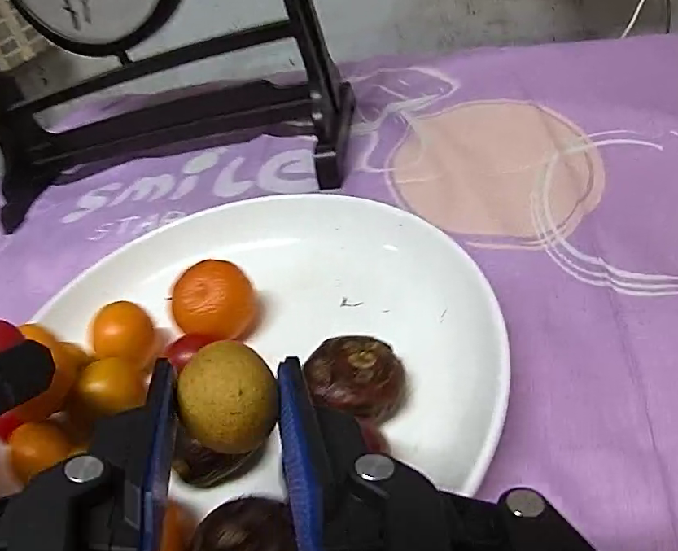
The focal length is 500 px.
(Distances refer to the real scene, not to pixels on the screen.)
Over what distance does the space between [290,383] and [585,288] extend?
18.8 centimetres

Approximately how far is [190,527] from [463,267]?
15.6 centimetres

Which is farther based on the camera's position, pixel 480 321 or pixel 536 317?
pixel 536 317

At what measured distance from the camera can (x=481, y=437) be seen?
0.520 ft

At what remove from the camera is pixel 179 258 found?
301 millimetres

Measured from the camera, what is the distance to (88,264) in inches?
13.26

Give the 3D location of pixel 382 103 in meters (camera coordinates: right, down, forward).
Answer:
(0.043, -0.152, 0.433)

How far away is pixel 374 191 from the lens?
0.340 meters

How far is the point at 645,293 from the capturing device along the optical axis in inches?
8.56

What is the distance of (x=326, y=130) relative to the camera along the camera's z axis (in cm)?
36.2

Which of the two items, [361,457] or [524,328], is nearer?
[361,457]

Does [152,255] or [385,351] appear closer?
[385,351]

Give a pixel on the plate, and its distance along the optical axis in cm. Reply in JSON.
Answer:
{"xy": [400, 253], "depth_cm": 25.8}

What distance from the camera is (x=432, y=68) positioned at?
456mm

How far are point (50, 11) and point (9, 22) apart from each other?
722mm

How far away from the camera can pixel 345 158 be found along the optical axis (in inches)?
15.11

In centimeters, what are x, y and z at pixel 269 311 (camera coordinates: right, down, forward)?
(-3.7, 1.9, 26.7)

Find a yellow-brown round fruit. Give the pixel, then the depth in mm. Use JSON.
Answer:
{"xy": [224, 395], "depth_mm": 103}
